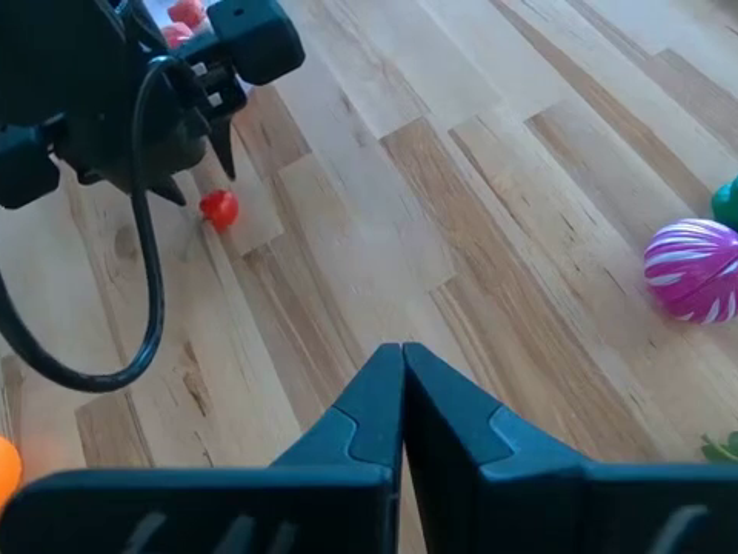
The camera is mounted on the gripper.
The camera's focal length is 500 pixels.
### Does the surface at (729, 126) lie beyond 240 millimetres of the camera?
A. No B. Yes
B.

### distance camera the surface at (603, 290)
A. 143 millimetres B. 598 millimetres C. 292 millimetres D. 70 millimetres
C.

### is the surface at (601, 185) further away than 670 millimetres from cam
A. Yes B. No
B.

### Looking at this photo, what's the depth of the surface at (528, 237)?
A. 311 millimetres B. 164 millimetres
A.

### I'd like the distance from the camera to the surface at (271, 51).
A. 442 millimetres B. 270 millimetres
B.

